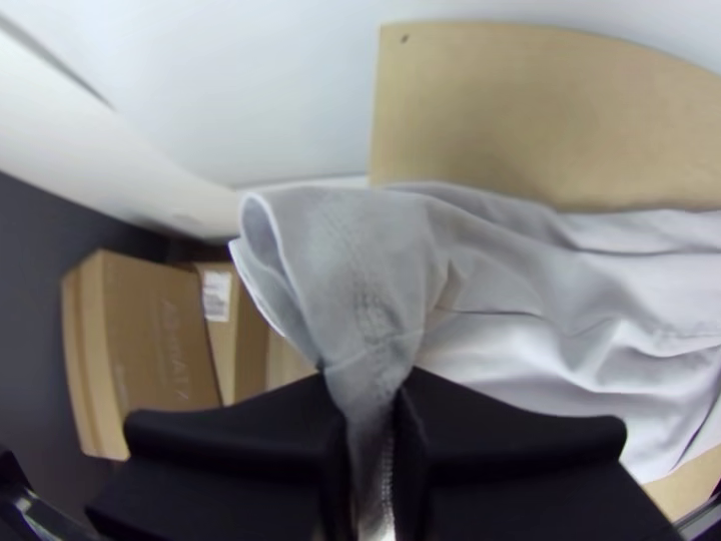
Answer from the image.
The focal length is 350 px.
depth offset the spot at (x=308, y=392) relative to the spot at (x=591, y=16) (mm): -135
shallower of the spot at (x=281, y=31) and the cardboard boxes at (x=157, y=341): spot at (x=281, y=31)
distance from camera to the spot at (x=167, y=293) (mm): 878
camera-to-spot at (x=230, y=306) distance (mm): 1013
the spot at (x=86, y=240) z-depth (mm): 842
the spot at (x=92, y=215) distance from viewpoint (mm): 871
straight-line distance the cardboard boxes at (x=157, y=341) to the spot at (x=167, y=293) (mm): 152
